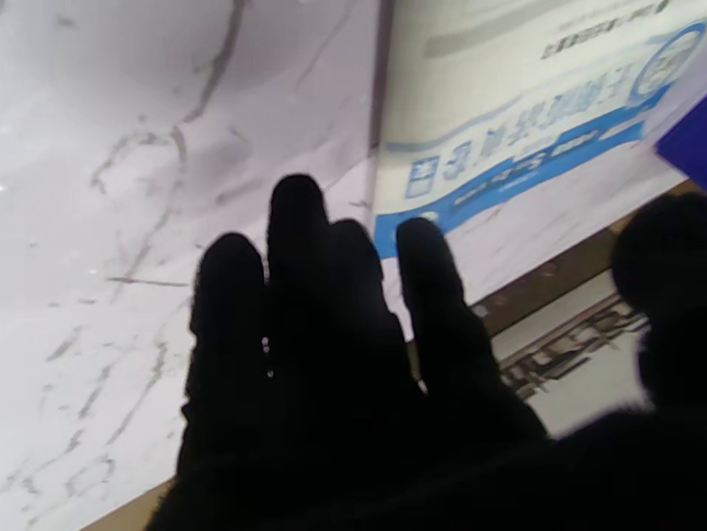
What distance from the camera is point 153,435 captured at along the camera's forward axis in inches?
9.52

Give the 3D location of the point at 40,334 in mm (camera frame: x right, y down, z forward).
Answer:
(-104, 23, 129)

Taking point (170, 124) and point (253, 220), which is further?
point (253, 220)

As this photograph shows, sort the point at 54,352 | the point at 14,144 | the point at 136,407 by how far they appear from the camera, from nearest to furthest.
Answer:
the point at 14,144
the point at 54,352
the point at 136,407

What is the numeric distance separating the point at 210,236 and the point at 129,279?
0.030 metres

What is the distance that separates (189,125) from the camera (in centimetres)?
10.4

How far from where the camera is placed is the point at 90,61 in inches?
3.19

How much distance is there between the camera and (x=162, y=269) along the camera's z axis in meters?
0.139

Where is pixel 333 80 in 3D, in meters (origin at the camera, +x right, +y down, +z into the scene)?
(-0.006, -0.055, 0.120)

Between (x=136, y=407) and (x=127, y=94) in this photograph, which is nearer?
(x=127, y=94)

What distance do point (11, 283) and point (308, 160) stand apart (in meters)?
0.095

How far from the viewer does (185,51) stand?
90mm

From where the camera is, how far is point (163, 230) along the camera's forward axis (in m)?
0.126

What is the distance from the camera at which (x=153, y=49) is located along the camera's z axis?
0.283 feet

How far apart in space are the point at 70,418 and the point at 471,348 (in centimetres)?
18.0

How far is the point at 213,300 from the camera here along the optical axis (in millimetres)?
89

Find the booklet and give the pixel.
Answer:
(509, 125)

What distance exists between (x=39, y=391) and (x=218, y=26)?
0.493 feet
